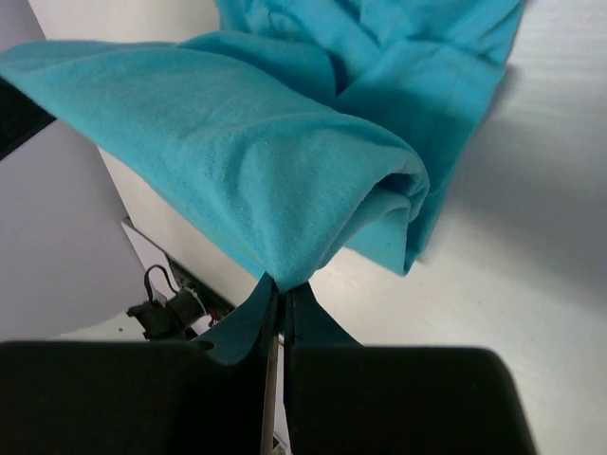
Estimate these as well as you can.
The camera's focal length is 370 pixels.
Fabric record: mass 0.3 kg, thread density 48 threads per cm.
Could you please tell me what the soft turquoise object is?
It is a piece of turquoise cloth.
Which has more distance from the camera: the cloth located at (256, 162) or the spot at (85, 279)? Tell me briefly.
The spot at (85, 279) is the more distant one.
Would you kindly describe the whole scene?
A dark gripper at the bottom of the view is pinching a turquoise cloth, which is folded and bunched up over a pale surface. On the left there is a grey area, along with a small black item that has a looped cable.
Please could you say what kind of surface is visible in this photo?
It is a plain, smooth, pale surface.
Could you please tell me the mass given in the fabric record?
0.3 kg
